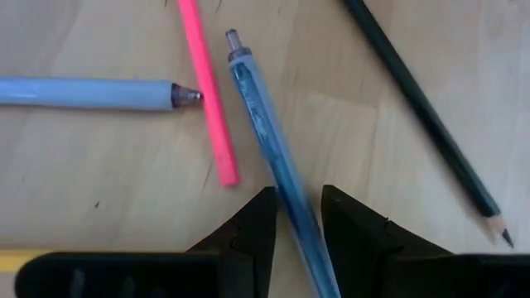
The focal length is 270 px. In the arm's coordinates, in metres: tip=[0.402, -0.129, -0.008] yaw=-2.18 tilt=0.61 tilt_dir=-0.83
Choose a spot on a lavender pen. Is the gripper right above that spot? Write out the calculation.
Lavender pen: pixel (87, 93)
Where the gripper would land: (292, 198)
Error right in the picture ≈ -0.076 m
Error up in the picture ≈ 0.034 m
Picture right, in the arm's axes = (cos(yaw), sin(yaw)) = (cos(-2.18), sin(-2.18)) = (-0.572, -0.820)
Picture up, in the arm's axes = (-sin(yaw), cos(yaw)) = (0.820, -0.572)
Move = error right * picture right + error up * picture up = -0.076 * (-0.572, -0.820) + 0.034 * (0.820, -0.572) = (0.071, 0.043) m
Target = tip + move = (0.402, -0.129) + (0.071, 0.043) = (0.473, -0.086) m
Length of the move = sqrt(0.071^2 + 0.043^2) = 0.083 m
Lined up (within 0.02 m)? 0.083 >= 0.02, so no
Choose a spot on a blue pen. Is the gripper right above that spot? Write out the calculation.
Blue pen: pixel (269, 145)
Where the gripper would land: (292, 198)
Error right in the picture ≈ -0.013 m
Error up in the picture ≈ 0.018 m
Picture right, in the arm's axes = (cos(yaw), sin(yaw)) = (cos(-2.18), sin(-2.18)) = (-0.572, -0.820)
Picture up, in the arm's axes = (-sin(yaw), cos(yaw)) = (0.820, -0.572)
Move = error right * picture right + error up * picture up = -0.013 * (-0.572, -0.820) + 0.018 * (0.820, -0.572) = (0.022, 0.000) m
Target = tip + move = (0.402, -0.129) + (0.022, 0.000) = (0.424, -0.129) m
Length of the move = sqrt(0.022^2 + 0.000^2) = 0.022 m
Lined up (within 0.02 m)? 0.022 >= 0.02, so no
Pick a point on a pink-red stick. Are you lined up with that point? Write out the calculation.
Pink-red stick: pixel (207, 91)
Where the gripper would land: (292, 198)
Error right in the picture ≈ -0.035 m
Error up in the picture ≈ 0.038 m
Picture right, in the arm's axes = (cos(yaw), sin(yaw)) = (cos(-2.18), sin(-2.18)) = (-0.572, -0.820)
Picture up, in the arm's axes = (-sin(yaw), cos(yaw)) = (0.820, -0.572)
Move = error right * picture right + error up * picture up = -0.035 * (-0.572, -0.820) + 0.038 * (0.820, -0.572) = (0.051, 0.007) m
Target = tip + move = (0.402, -0.129) + (0.051, 0.007) = (0.453, -0.122) m
Length of the move = sqrt(0.051^2 + 0.007^2) = 0.051 m
Lined up (within 0.02 m)? 0.051 >= 0.02, so no
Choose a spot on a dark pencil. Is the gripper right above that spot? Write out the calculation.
Dark pencil: pixel (426, 112)
Where the gripper would land: (292, 198)
Error right in the picture ≈ 0.057 m
Error up in the picture ≈ 0.036 m
Picture right, in the arm's axes = (cos(yaw), sin(yaw)) = (cos(-2.18), sin(-2.18)) = (-0.572, -0.820)
Picture up, in the arm's axes = (-sin(yaw), cos(yaw)) = (0.820, -0.572)
Move = error right * picture right + error up * picture up = 0.057 * (-0.572, -0.820) + 0.036 * (0.820, -0.572) = (-0.003, -0.067) m
Target = tip + move = (0.402, -0.129) + (-0.003, -0.067) = (0.399, -0.196) m
Length of the move = sqrt((-0.003)^2 + (-0.067)^2) = 0.067 m
Lined up (within 0.02 m)? 0.067 >= 0.02, so no
